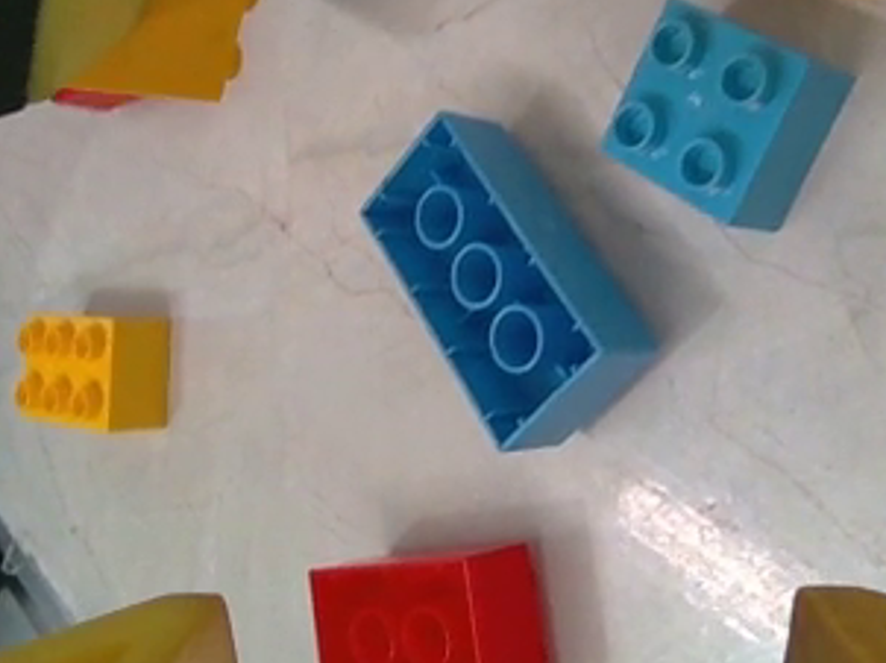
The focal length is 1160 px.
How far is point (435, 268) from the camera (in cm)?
24.3
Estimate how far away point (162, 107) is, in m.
0.343
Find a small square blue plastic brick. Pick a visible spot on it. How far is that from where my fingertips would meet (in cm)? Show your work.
Where the fingertips would meet: pixel (506, 655), depth ≈ 9.3 cm
Small square blue plastic brick: pixel (726, 115), depth ≈ 20.0 cm
Ahead = object depth - fingertip depth = 20.0 - 9.3 = 10.7 cm
Right of the fingertips ≈ 4.0 cm
Down from the fingertips ≈ -5.3 cm
Straight-line distance = sqrt(ahead^2 + right^2 + down^2) = sqrt(10.7^2 + 4.0^2 + (-5.3)^2) = 12.6 cm
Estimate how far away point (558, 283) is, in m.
0.215
